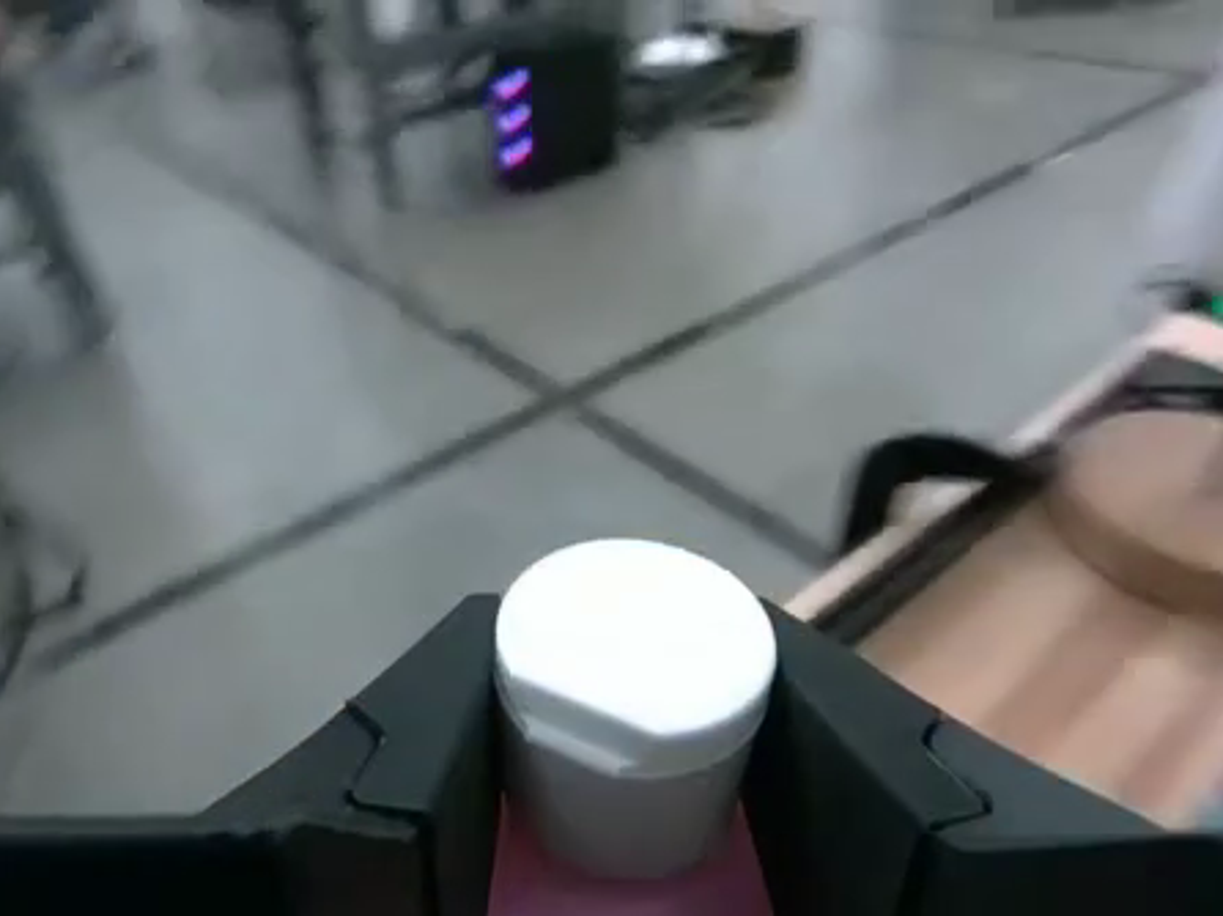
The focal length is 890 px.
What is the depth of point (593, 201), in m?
3.204
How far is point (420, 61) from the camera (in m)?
2.959
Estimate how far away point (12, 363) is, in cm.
257.9
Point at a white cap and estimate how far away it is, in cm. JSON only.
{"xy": [632, 629], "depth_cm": 8.9}
